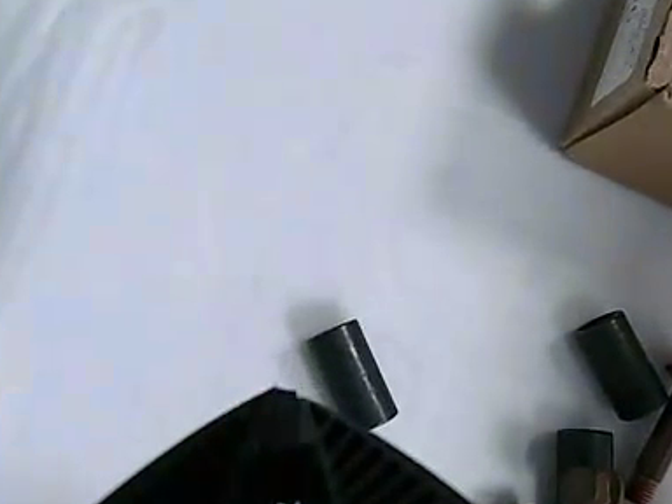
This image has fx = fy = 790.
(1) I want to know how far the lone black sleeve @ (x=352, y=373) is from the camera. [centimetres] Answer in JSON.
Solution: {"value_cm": 24.1}
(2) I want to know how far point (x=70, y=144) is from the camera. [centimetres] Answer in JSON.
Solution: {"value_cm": 26.1}
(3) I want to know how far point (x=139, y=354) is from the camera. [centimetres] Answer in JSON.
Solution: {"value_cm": 25.1}
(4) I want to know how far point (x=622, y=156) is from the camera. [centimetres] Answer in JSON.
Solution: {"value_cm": 26.5}
